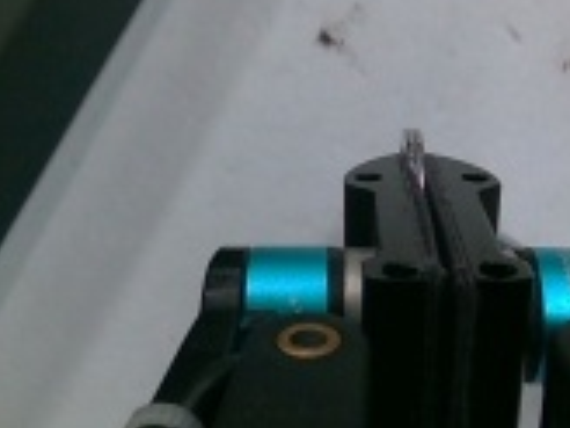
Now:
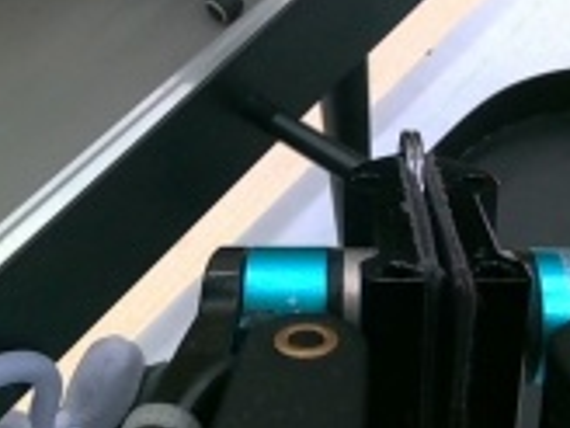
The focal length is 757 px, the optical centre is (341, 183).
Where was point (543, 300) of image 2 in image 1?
on the gripper
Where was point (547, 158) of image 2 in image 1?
out of view
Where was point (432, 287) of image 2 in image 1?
on the gripper
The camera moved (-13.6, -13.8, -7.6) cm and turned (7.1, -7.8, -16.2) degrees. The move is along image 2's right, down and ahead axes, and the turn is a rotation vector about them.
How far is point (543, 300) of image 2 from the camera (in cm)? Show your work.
In image 1: it moves with the camera, so can't triangulate
Depth by eye: about 8.4 cm
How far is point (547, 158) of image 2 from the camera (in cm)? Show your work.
In image 1: out of view, so can't triangulate
Depth by eye: about 32.7 cm
